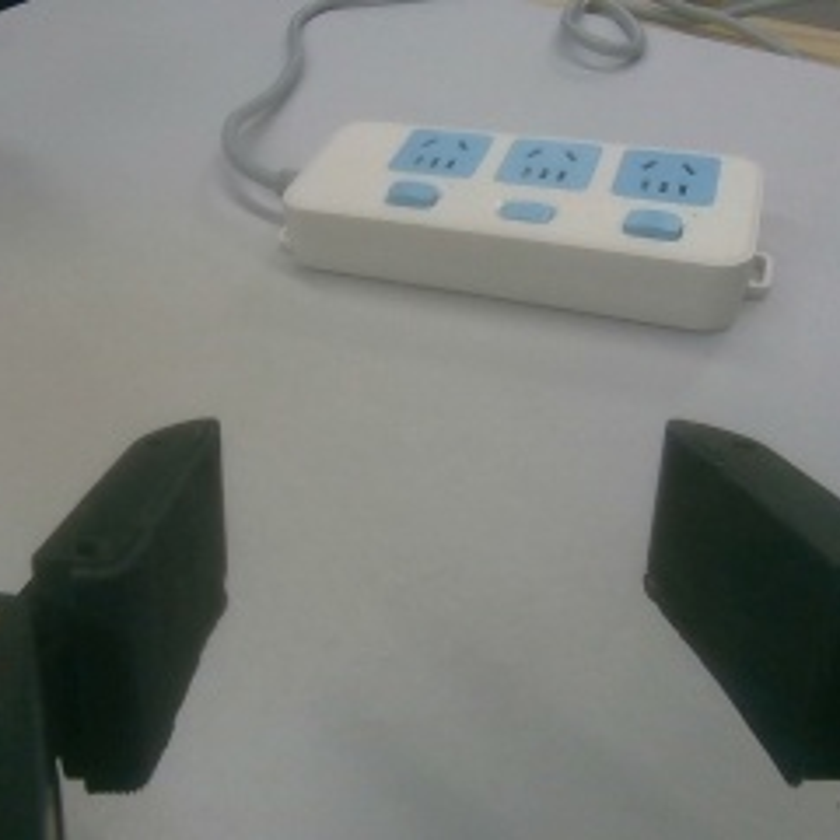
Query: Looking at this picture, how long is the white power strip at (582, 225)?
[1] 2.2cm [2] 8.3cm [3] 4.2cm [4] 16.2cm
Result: 4
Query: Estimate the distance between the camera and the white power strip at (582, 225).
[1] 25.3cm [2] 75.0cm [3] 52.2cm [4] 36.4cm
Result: 1
